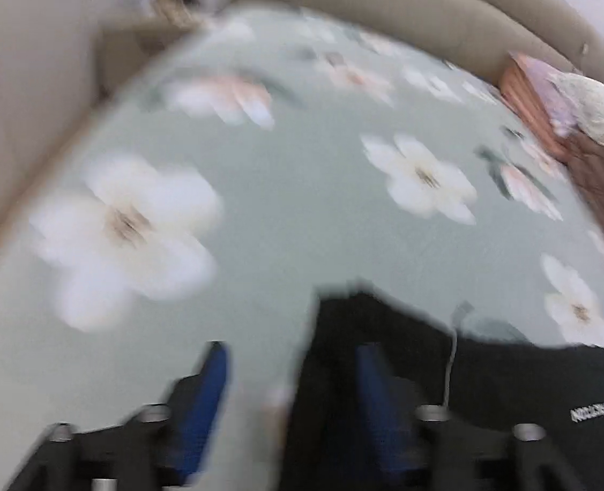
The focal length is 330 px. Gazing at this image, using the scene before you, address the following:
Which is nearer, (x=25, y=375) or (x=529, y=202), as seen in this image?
(x=25, y=375)

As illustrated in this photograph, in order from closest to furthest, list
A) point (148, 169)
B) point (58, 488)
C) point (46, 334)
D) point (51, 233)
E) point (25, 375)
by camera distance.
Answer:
point (58, 488) → point (25, 375) → point (46, 334) → point (51, 233) → point (148, 169)

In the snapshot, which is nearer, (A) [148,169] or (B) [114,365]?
(B) [114,365]

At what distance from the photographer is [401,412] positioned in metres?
0.075

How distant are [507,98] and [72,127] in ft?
5.978

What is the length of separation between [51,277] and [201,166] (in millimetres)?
216

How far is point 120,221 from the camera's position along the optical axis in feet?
0.989

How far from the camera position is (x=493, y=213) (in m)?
0.485

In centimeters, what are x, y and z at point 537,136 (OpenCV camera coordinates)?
(84.8, -40.1, 92.8)

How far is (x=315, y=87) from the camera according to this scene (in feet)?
1.996

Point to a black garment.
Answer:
[516, 386]

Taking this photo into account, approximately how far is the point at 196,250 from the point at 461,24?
4.687 feet

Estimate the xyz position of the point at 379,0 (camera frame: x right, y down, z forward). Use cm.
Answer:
(31.0, -98.0, 103.2)

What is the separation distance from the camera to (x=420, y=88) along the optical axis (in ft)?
2.628

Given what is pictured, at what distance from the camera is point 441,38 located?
1107 mm

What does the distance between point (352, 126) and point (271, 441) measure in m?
0.483

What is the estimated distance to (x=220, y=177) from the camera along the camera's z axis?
375 millimetres

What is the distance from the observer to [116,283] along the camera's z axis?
26.0 centimetres

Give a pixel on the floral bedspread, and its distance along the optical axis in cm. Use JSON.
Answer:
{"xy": [303, 217], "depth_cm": 36.4}
